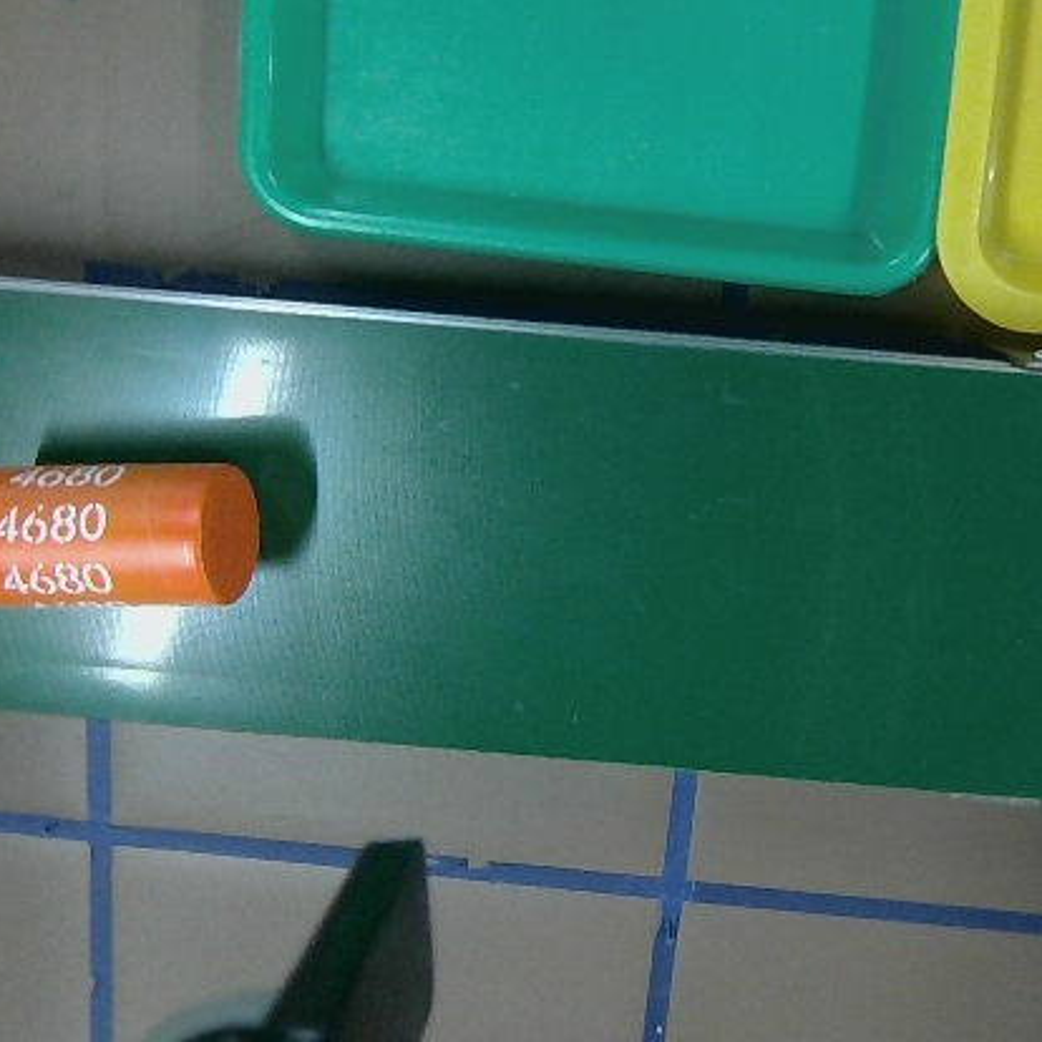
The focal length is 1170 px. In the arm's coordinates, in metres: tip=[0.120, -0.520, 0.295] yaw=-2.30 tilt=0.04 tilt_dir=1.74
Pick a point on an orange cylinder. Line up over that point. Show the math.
Orange cylinder: pixel (76, 532)
Where the gripper would land: (745, 511)
Offset right in the image ≈ -0.210 m
Offset up in the image ≈ 0.004 m
Image right, in the arm's axes = (cos(yaw), sin(yaw)) = (cos(-2.30), sin(-2.30)) = (-0.666, -0.746)
Image up, in the arm's axes = (-sin(yaw), cos(yaw)) = (0.746, -0.666)
Move = offset right * image right + offset up * image up = -0.210 * (-0.666, -0.746) + 0.004 * (0.746, -0.666) = (0.143, 0.154) m
Target = tip + move = (0.120, -0.520) + (0.143, 0.154) = (0.263, -0.366) m
Length of the move = sqrt(0.143^2 + 0.154^2) = 0.210 m
Lined up already (within 0.02 m)? 0.210 >= 0.02, so no
